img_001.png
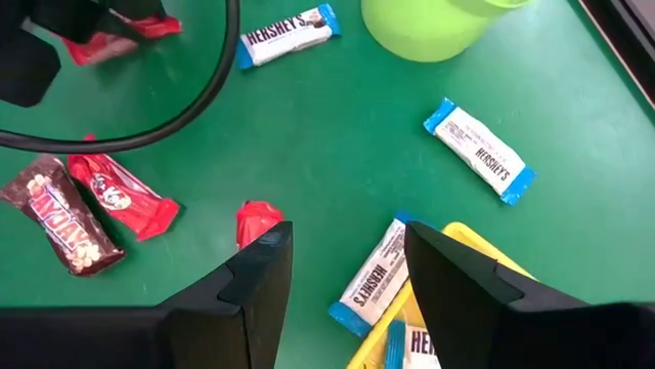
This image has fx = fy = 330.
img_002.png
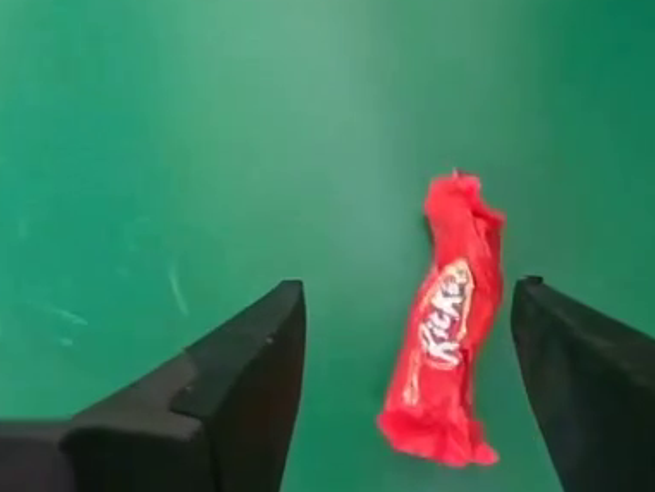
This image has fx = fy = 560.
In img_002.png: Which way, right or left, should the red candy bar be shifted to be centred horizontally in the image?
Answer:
Left.
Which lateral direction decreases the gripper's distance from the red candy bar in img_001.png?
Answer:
Left.
